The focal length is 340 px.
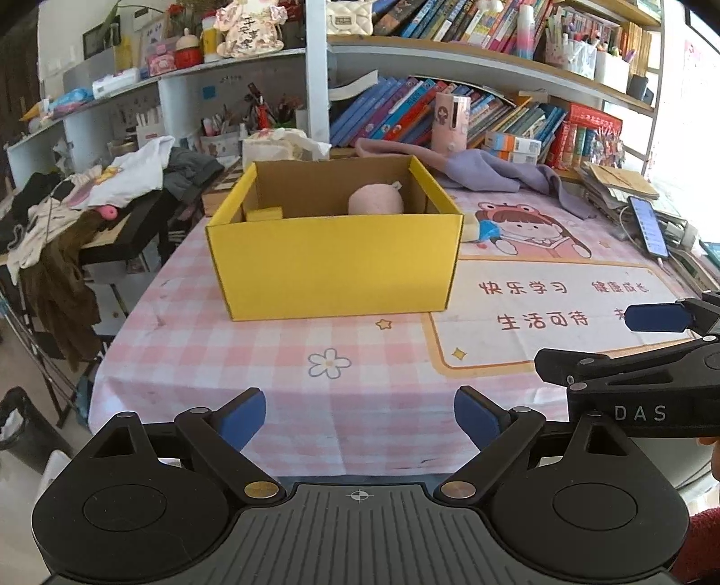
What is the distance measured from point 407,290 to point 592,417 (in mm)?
271

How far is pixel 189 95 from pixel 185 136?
14.0 cm

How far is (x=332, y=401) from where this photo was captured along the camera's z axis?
290 mm

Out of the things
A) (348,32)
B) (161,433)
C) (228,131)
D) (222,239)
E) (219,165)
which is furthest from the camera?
(228,131)

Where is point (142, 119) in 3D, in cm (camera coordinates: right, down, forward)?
(-63.8, -55.5, 70.4)

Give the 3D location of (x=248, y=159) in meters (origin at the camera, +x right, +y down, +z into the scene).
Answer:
(-0.208, -0.277, 0.548)

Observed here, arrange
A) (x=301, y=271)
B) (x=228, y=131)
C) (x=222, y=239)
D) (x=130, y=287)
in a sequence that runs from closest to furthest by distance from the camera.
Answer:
(x=222, y=239) → (x=301, y=271) → (x=228, y=131) → (x=130, y=287)

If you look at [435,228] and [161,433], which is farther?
[435,228]

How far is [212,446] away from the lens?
2.90 inches

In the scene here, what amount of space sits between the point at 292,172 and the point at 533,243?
40.2 cm

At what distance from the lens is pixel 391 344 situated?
13.04 inches

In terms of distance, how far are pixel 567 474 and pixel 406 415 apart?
247 millimetres

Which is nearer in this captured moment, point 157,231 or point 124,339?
point 124,339

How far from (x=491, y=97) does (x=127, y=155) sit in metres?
0.91

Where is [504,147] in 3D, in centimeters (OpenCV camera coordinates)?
(35.1, -40.0, 69.9)

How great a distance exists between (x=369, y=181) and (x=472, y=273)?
7.85 inches

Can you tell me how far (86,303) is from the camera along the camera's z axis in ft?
1.72

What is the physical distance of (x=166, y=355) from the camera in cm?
31.3

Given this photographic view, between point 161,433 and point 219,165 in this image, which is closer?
point 161,433

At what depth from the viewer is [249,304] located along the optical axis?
33.9 centimetres

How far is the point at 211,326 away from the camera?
13.68 inches

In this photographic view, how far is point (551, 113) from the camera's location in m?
0.69

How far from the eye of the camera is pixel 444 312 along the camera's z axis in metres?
0.37
